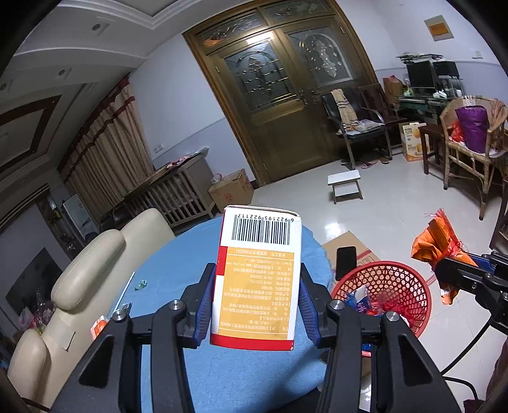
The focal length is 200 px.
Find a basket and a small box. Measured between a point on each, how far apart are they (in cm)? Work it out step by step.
Basket: pixel (380, 275), depth: about 39.8 cm
Small box: pixel (254, 307), depth: about 8.8 cm
Difference across the image: about 33.2 cm
Depth difference = 39.8 - 8.8 = 31.0 cm
Distance = sqrt(difference across the image^2 + depth difference^2) = sqrt(33.2^2 + 31.0^2) = 45.4 cm
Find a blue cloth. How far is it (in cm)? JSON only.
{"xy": [228, 380], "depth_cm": 26.3}
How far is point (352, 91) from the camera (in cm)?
189.3
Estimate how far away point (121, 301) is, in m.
0.64
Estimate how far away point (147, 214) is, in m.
1.09
